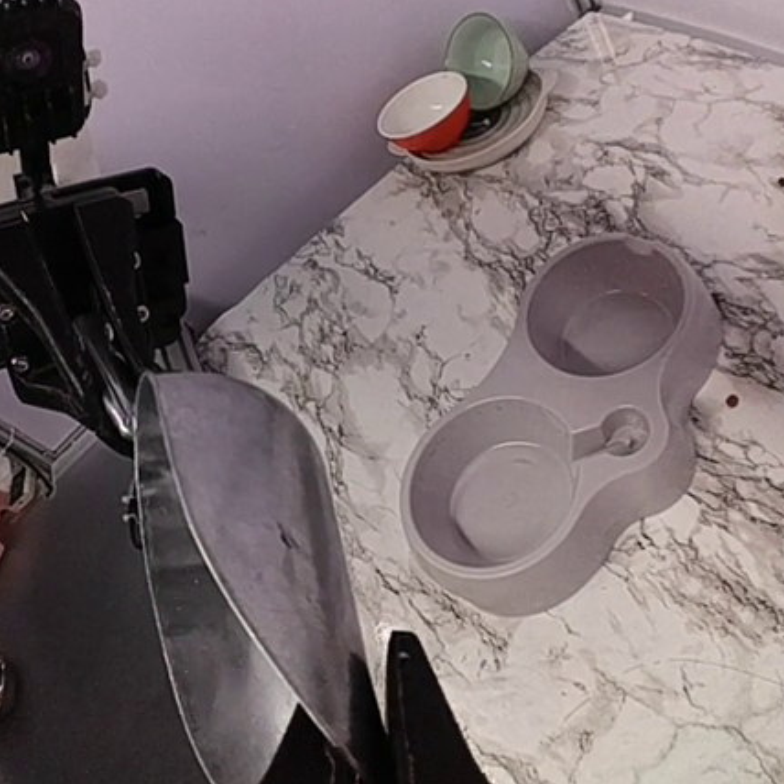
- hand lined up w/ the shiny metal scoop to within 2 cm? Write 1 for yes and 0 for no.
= 0
